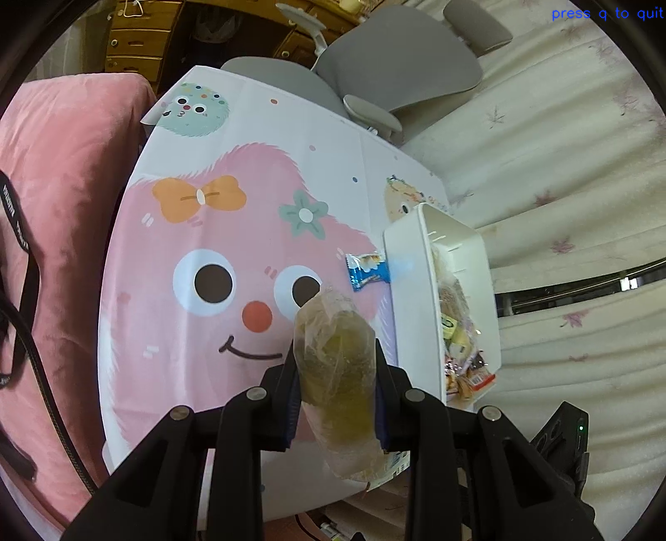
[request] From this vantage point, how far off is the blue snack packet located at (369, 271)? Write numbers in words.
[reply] Thirty-five centimetres.
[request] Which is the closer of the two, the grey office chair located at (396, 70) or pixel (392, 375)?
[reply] Pixel (392, 375).
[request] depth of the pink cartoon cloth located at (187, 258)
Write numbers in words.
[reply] Twenty-three centimetres.
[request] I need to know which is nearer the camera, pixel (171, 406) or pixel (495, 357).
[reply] Pixel (171, 406).
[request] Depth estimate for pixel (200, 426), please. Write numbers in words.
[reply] Seven centimetres.
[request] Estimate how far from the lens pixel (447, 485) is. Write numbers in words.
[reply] Four centimetres.
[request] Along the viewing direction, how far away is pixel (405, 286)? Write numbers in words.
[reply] Thirty-seven centimetres.
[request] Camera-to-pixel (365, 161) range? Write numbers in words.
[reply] Forty-five centimetres.
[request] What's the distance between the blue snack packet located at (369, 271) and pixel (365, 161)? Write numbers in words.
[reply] Twenty-four centimetres.
